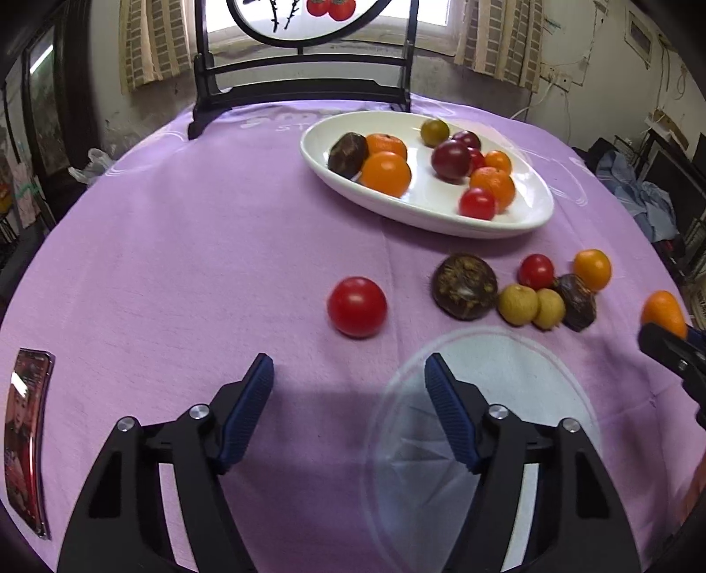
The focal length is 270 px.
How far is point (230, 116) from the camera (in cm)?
38.3
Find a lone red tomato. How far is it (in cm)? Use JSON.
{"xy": [357, 306], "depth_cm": 12.9}
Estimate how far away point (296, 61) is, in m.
0.31
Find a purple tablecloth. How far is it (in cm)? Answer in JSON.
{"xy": [198, 264], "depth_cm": 16.8}
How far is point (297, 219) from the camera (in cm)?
19.9
